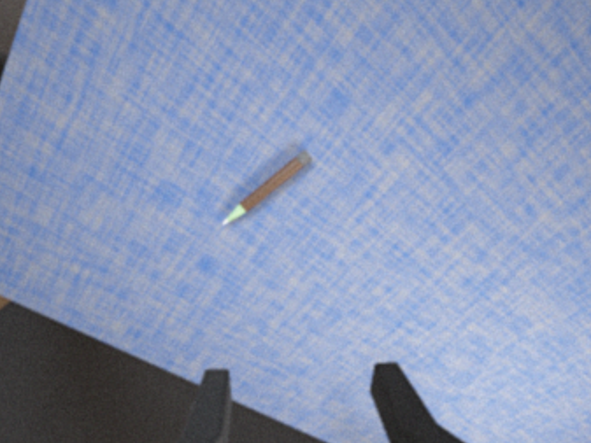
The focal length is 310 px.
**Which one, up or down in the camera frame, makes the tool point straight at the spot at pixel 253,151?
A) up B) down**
A) up

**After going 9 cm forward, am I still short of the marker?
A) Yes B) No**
A) Yes

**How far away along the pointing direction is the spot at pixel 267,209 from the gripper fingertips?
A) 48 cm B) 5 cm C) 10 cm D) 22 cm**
D) 22 cm

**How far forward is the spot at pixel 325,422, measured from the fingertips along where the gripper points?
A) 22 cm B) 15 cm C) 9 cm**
A) 22 cm

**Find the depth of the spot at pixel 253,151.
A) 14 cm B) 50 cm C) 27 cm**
C) 27 cm

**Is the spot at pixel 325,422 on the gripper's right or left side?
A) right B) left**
A) right

